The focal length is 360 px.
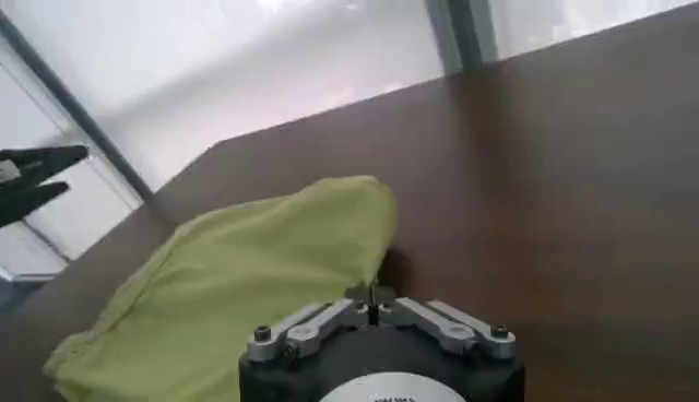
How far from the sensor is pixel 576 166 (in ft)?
0.87

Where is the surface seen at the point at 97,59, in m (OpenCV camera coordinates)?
(-0.658, -0.379, 0.910)

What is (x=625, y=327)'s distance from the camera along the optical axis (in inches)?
6.36

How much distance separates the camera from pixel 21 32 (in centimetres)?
92.0

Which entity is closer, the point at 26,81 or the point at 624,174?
the point at 624,174

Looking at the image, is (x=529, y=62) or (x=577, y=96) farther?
(x=529, y=62)

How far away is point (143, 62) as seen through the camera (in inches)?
34.62

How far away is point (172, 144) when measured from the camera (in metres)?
1.02

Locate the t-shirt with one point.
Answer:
[240, 295]

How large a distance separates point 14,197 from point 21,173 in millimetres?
13

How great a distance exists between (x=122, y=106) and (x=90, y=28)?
200mm

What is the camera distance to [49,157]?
184mm

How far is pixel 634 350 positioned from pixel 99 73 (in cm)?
119.1

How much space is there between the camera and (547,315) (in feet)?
0.59

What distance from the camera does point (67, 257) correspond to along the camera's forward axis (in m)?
1.67

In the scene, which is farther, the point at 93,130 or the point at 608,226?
the point at 93,130

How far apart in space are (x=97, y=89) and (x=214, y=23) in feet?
1.50

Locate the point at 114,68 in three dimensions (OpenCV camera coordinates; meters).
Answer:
(-0.618, -0.357, 0.913)
